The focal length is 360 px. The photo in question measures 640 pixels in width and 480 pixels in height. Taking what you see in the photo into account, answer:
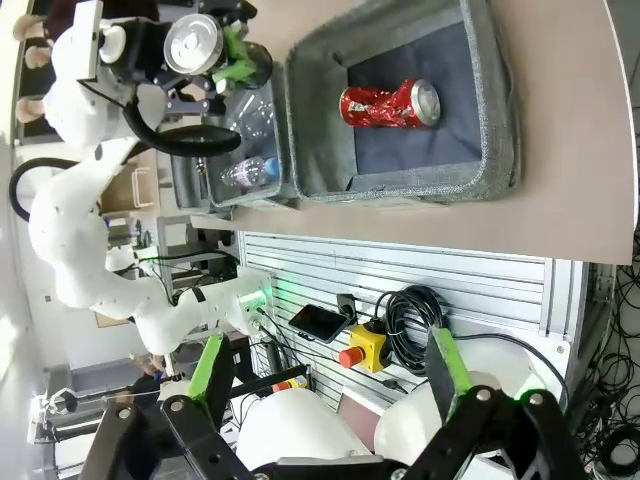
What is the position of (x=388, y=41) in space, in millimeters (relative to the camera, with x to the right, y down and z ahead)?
(87, -264, 411)

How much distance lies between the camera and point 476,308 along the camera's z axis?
0.538 meters

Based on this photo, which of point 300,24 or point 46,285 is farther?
point 46,285

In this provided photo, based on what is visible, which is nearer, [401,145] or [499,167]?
[499,167]

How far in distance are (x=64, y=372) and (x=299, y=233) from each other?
563.8 cm

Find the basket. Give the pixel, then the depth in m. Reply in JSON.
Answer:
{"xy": [495, 89], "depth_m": 0.274}

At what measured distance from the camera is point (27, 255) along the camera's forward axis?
4.005 metres

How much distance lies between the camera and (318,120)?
1.658 feet

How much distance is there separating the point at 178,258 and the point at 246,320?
1426 mm

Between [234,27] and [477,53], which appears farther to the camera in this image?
[234,27]

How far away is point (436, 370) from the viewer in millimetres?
130

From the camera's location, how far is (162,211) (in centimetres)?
229.3

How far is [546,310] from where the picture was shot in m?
0.438

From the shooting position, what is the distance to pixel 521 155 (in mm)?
322

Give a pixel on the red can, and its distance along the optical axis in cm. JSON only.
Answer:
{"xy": [389, 102], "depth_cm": 39.1}

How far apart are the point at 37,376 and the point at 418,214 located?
5.409 meters

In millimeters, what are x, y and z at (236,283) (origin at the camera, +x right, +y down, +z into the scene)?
(-256, 111, 1080)

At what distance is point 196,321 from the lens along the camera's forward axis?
3.346 ft

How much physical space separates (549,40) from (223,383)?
1.288 ft
